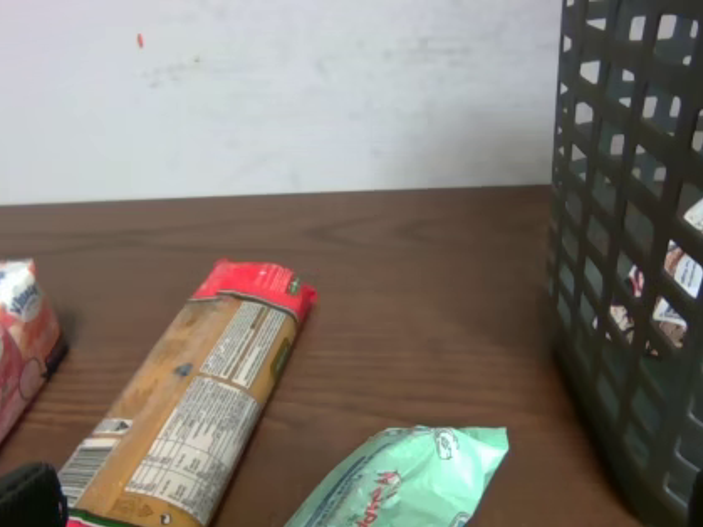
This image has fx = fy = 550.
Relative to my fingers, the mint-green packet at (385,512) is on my right.
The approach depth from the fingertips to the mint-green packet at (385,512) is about 3.6 in.
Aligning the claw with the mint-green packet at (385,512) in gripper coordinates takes 1.0 in to the right and 4.1 in down.
